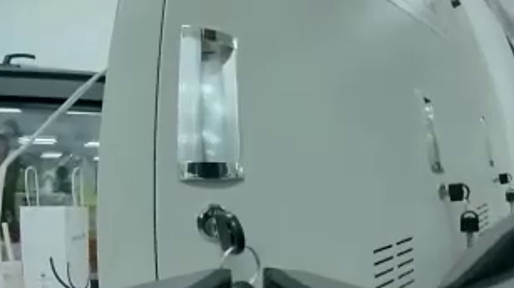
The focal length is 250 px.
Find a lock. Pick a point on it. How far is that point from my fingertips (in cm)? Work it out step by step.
Where the fingertips would meet: at (270, 263), depth: about 11.0 cm
Lock: at (220, 226), depth: about 15.8 cm
Ahead = object depth - fingertip depth = 15.8 - 11.0 = 4.8 cm
Right of the fingertips: about -2.9 cm
Down from the fingertips: about -0.2 cm
Total distance = sqrt(ahead^2 + right^2 + down^2) = sqrt(4.8^2 + (-2.9)^2 + (-0.2)^2) = 5.6 cm
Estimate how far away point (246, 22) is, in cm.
20.7
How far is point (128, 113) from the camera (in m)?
0.15
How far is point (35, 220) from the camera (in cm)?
45.5
